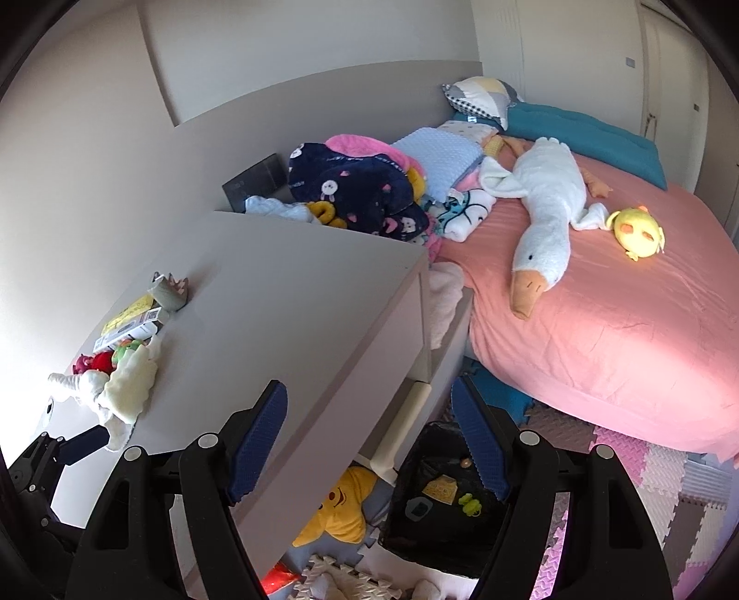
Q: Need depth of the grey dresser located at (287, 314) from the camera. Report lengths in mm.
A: 277 mm
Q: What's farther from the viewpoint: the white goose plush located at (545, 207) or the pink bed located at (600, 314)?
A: the white goose plush
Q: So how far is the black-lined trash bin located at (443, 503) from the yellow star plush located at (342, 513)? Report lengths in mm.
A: 297 mm
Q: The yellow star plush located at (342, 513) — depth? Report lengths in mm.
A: 672 mm
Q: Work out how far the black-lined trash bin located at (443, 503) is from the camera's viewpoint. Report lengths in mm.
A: 670 mm
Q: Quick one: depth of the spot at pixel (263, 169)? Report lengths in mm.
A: 592 mm
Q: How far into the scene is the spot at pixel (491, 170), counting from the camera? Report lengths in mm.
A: 773 mm
